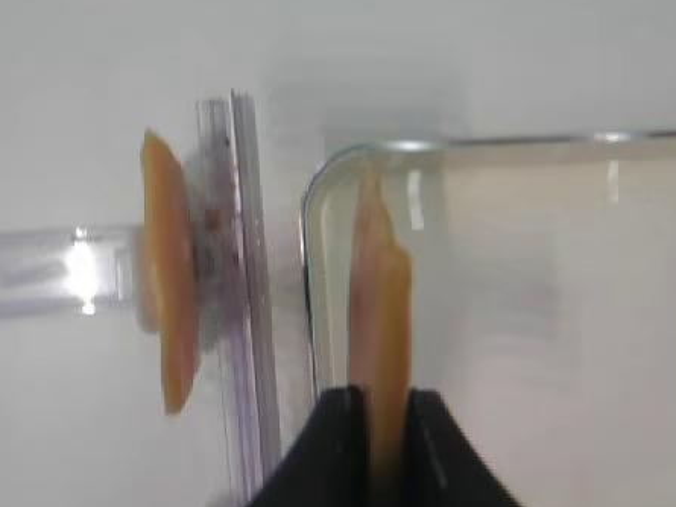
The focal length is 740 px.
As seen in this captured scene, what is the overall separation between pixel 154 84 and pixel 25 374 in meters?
0.12

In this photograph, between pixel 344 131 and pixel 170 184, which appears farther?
pixel 344 131

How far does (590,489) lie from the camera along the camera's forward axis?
0.34 m

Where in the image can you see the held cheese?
(382, 273)

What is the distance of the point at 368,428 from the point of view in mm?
105

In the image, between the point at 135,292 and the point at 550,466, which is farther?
the point at 550,466

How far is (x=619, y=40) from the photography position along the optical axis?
1.047 ft

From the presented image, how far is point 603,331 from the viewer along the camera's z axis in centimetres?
33.1

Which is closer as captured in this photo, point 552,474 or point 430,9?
point 430,9

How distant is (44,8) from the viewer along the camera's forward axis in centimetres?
29.3

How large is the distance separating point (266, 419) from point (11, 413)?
0.326 feet

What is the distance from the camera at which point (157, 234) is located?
213 millimetres

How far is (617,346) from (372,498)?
10.23 inches

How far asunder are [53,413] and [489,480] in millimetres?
256

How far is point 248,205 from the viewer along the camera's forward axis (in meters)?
0.31

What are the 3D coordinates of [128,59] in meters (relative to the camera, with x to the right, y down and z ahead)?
(-0.082, -0.076, 0.298)

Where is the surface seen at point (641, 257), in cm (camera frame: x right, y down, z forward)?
(13.7, 0.2, 33.0)

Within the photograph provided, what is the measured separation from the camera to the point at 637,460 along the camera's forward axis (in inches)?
13.31
